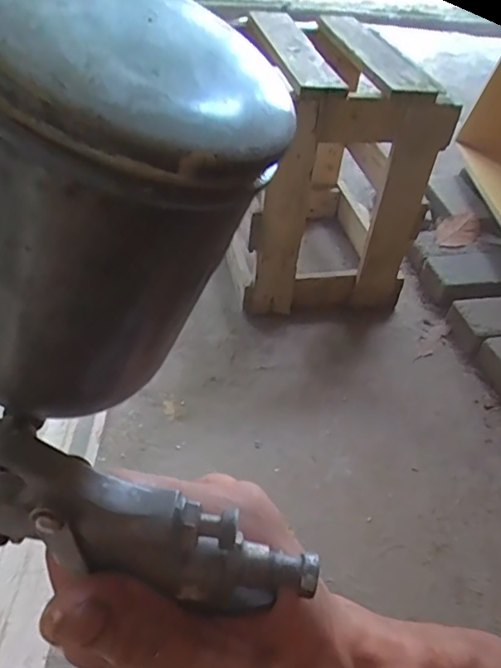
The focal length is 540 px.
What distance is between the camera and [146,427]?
2.783 ft

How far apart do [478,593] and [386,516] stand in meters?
0.146

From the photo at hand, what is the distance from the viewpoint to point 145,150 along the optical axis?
0.339ft

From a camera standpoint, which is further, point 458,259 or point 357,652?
point 458,259

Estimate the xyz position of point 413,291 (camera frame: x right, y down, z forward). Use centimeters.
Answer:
(35.0, -9.2, 116.2)

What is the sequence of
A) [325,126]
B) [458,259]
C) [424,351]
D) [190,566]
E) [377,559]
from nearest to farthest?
[190,566] → [377,559] → [325,126] → [424,351] → [458,259]

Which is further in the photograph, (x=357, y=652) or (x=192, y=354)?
(x=192, y=354)

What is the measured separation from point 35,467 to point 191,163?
0.311 feet

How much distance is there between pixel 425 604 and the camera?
26.89 inches

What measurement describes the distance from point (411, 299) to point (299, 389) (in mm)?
369

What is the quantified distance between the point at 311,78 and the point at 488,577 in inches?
28.94

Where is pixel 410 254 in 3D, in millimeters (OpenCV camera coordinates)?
(358, -178, 1214)

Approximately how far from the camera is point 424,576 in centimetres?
71.3

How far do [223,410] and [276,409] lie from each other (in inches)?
3.52

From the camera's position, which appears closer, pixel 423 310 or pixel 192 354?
pixel 192 354

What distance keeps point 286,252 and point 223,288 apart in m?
0.204

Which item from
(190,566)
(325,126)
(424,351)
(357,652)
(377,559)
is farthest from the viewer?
(424,351)

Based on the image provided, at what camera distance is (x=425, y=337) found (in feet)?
3.489

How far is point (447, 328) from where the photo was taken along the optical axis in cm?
106.8

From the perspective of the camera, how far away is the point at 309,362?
39.25 inches

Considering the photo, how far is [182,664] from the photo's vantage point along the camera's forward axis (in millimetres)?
163

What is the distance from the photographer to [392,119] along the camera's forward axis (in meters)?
0.821

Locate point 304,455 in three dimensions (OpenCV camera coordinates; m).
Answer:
(0.085, 0.189, 0.843)
